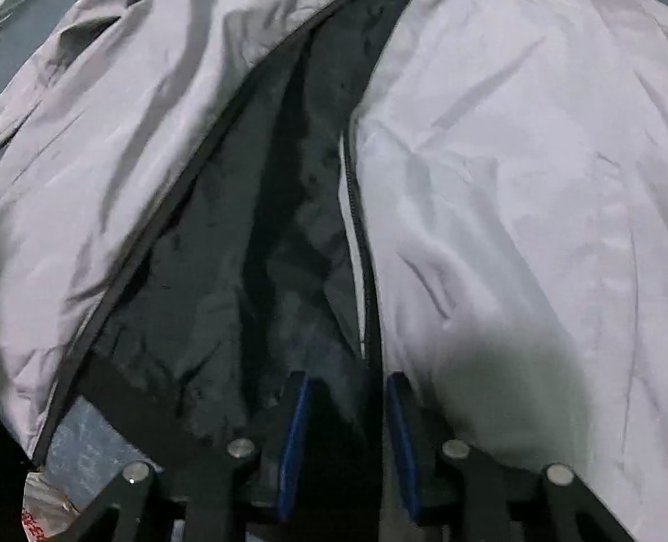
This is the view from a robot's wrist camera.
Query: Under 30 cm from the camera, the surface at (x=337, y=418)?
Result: yes
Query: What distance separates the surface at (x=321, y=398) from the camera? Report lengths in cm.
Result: It's 14.5 cm away.
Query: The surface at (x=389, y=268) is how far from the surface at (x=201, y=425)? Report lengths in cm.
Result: I get 12.0 cm.
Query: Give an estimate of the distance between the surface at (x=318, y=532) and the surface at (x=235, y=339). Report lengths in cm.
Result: Best guess: 10.2 cm.
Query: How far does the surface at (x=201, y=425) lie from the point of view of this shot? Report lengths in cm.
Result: Close to 15.1 cm.
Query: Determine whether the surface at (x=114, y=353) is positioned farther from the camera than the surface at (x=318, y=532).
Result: yes
